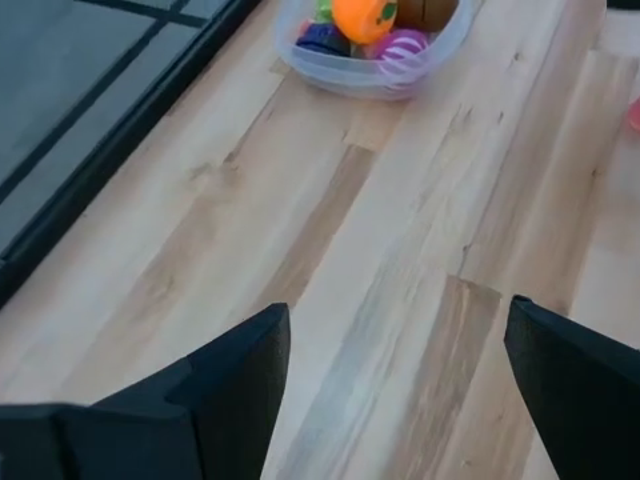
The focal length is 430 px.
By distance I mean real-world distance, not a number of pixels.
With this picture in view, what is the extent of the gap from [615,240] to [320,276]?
0.702 feet

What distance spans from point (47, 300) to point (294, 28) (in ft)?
1.068

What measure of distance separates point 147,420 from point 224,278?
0.298 meters

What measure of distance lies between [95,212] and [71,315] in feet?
0.318

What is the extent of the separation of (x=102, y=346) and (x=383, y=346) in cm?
21.2

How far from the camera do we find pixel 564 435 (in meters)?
0.076

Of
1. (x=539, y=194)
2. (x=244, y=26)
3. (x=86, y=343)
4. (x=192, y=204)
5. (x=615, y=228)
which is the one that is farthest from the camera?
(x=244, y=26)

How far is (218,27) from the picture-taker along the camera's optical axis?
0.482 m

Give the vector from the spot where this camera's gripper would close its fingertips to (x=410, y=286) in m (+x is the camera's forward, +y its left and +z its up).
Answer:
(0.199, -0.046, -0.013)

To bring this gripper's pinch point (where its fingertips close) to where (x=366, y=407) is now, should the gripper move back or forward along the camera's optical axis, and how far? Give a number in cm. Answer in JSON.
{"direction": "forward", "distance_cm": 16.7}

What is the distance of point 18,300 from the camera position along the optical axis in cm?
37.4

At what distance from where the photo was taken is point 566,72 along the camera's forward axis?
1.216ft

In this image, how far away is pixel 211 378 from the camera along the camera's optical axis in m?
0.068

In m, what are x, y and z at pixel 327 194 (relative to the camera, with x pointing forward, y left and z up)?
(0.361, -0.007, 0.038)

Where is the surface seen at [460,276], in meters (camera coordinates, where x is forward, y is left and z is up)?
(0.302, -0.101, -0.026)

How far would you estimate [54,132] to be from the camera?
5.993ft

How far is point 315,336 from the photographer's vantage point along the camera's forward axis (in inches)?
11.99

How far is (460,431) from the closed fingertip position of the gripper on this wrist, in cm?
18.9

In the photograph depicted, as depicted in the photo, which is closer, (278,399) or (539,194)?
(278,399)

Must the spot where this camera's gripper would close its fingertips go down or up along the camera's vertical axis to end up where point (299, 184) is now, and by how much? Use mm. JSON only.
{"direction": "up", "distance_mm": 67}

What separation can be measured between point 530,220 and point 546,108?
0.378 feet

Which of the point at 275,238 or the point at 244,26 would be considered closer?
the point at 275,238

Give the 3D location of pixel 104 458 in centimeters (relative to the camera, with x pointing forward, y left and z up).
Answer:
(4.3, 2.1, -2.1)

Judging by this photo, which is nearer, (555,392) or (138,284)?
(555,392)

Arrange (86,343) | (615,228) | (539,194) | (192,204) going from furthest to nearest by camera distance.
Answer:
1. (192,204)
2. (86,343)
3. (539,194)
4. (615,228)

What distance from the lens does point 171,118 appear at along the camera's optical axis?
44.5 cm

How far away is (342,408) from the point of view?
0.278m
